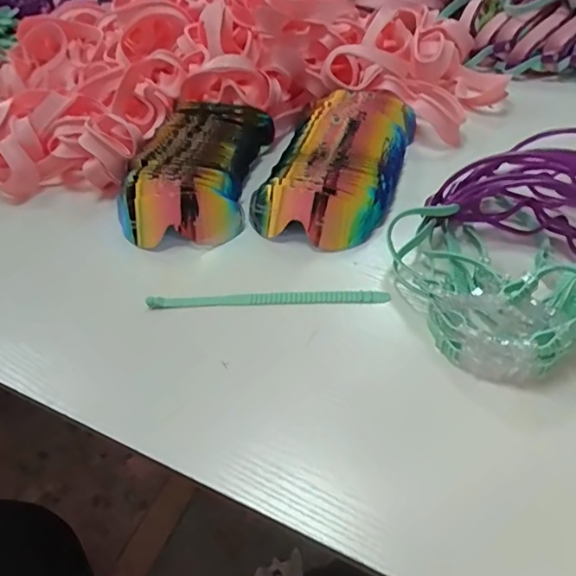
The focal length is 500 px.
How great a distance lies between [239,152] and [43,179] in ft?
0.77

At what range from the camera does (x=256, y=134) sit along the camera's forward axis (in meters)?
0.61

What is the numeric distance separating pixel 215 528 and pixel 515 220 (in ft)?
2.89

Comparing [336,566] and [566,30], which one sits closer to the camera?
[336,566]

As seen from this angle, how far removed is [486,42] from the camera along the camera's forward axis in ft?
2.34

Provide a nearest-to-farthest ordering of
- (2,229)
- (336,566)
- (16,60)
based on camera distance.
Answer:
(336,566) < (2,229) < (16,60)

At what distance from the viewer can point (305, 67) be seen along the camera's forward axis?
0.64m

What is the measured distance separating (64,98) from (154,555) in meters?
0.89

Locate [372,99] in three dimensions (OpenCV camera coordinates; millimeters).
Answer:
(101, -226, 602)

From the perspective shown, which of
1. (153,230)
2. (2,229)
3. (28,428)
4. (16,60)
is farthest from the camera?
(28,428)

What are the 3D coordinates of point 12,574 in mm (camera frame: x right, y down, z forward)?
(-366, 381, 668)

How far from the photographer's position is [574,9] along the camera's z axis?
66.5 centimetres

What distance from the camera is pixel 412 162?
0.57m

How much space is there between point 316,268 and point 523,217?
0.21 meters

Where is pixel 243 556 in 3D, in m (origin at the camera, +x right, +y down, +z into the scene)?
(-0.089, 0.539, 1.009)

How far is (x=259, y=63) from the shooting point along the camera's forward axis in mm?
624

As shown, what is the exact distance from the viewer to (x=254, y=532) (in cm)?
103.5

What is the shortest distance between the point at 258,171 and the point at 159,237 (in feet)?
0.49

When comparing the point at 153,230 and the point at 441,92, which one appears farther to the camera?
the point at 441,92

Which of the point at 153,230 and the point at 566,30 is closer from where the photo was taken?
the point at 153,230

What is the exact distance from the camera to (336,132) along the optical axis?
542mm

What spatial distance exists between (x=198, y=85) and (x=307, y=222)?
25.4cm

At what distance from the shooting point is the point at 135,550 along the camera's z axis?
1.04 metres
